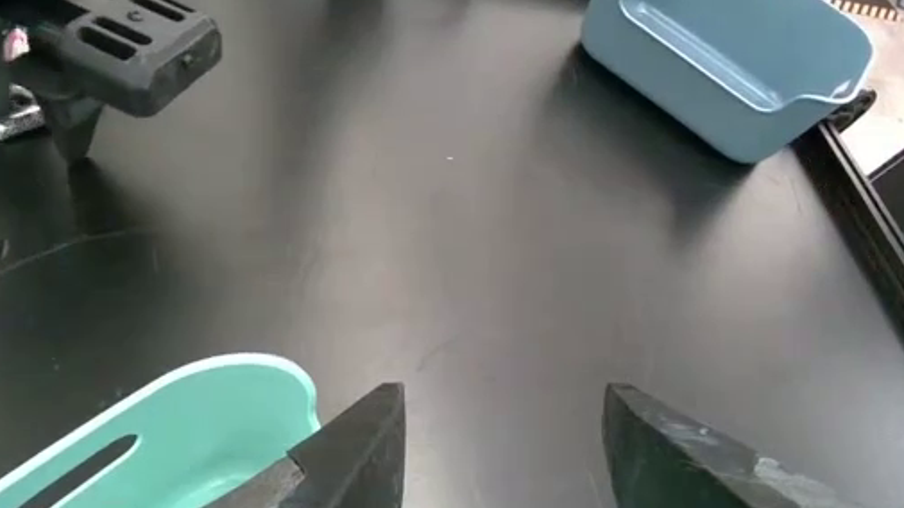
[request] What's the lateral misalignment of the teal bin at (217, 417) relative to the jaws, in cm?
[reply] Left: 9.1 centimetres
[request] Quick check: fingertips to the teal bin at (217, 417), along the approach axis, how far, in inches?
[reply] About 3.3 inches
